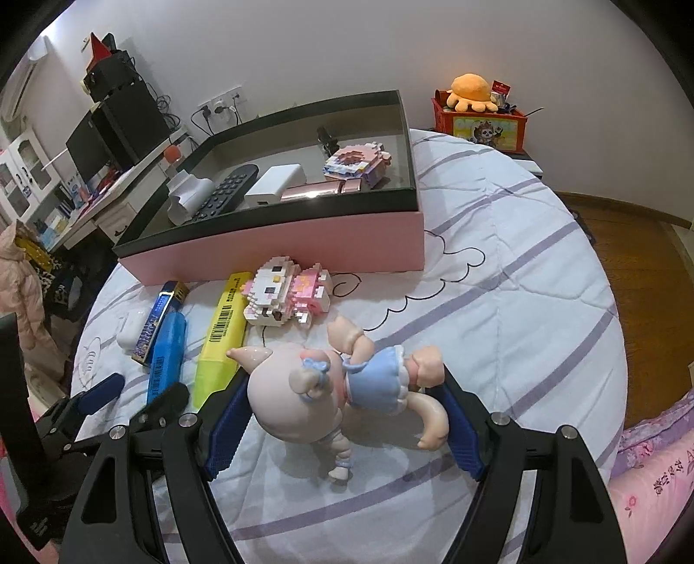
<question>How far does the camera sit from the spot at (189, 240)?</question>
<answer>About 16.6 cm</answer>
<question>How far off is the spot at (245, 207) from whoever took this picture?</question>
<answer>About 25.4 cm</answer>
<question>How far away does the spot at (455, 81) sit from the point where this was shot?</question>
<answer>About 63.7 cm</answer>
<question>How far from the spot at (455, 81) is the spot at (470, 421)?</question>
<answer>About 103.1 cm</answer>
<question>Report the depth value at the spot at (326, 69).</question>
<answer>About 75.9 cm</answer>
